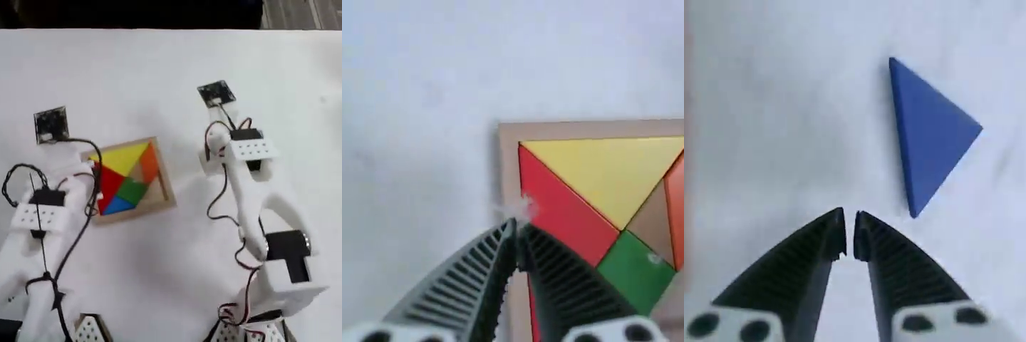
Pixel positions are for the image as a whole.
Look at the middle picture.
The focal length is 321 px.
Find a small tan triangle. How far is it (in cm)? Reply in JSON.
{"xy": [656, 220], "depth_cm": 16.2}
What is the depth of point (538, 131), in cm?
16.0
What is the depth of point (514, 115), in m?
0.169
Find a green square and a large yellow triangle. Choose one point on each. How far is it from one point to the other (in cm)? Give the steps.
Green square: at (634, 266), depth ≈ 15.7 cm
Large yellow triangle: at (611, 167), depth ≈ 16.2 cm
Gap in the image plane ≈ 5.0 cm
Depth gap = 16.2 − 15.7 = 0.5 cm
Total distance = √(gap in the image plane² + depth gap²) = √(5.0² + 0.5²) = 5.0 cm
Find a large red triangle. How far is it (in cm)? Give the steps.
Position in the image: (563, 210)
Edge pixels: (521, 178), (605, 253)
Size in pixels = √((605 − 521)² + (253 − 178)²) = 113 px
Real size ≈ 5.4 cm
Depth = focal length × real size / size in pixels = 321 × 5.4 / 113 = 15.3 cm
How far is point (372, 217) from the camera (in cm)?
15.1
